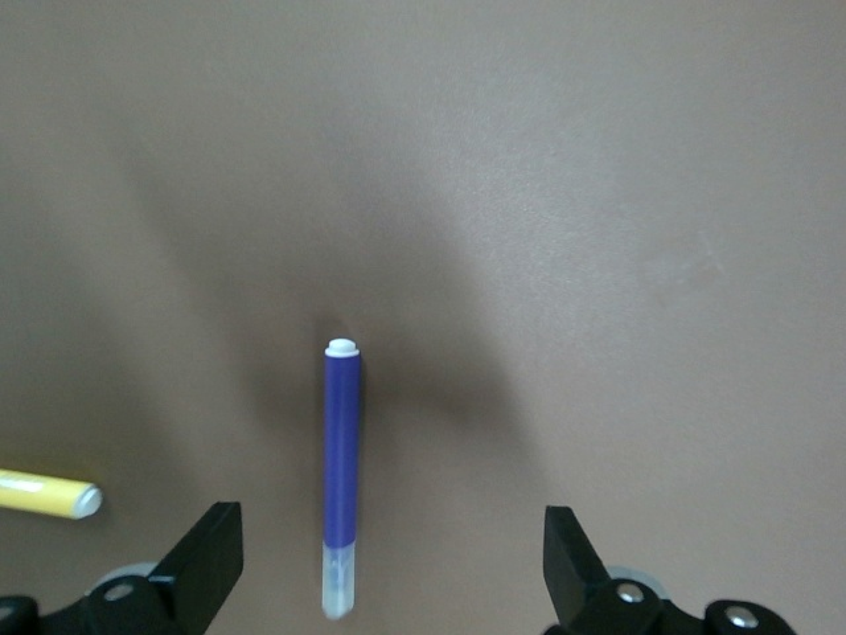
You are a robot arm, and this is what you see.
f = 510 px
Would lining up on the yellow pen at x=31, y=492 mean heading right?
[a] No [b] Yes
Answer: a
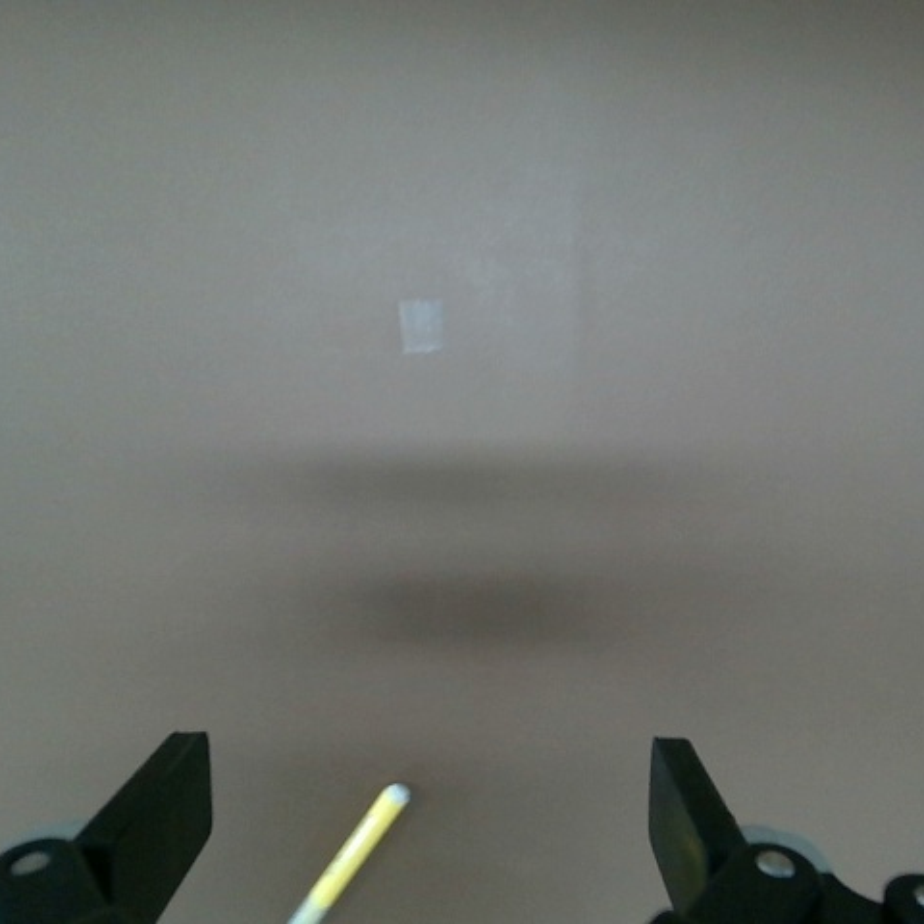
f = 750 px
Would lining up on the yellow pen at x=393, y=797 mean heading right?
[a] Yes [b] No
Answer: b
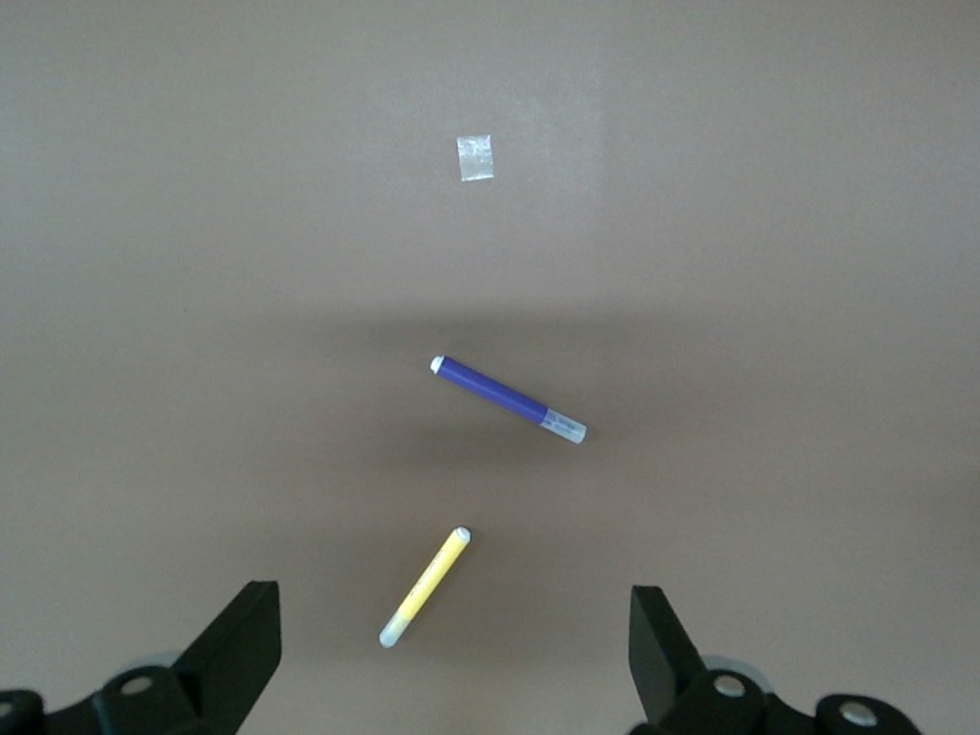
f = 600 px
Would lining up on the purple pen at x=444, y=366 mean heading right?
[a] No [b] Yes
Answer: a
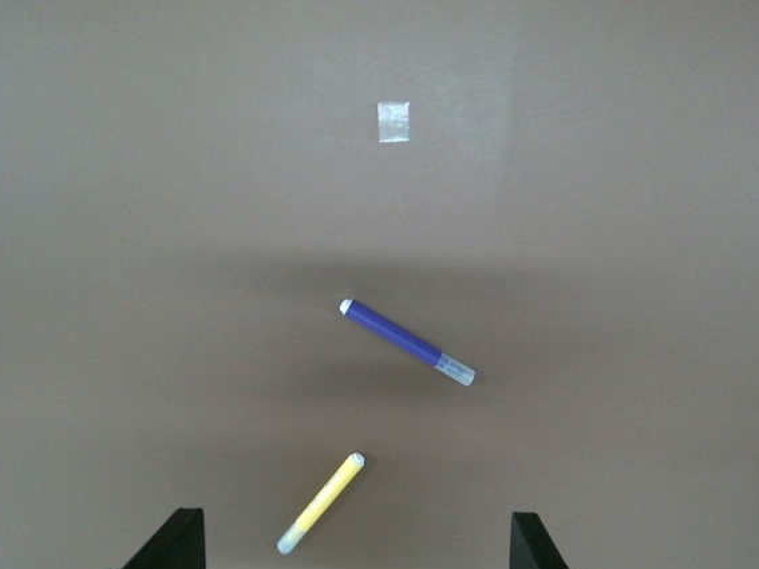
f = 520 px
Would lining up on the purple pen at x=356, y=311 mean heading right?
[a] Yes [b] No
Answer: b
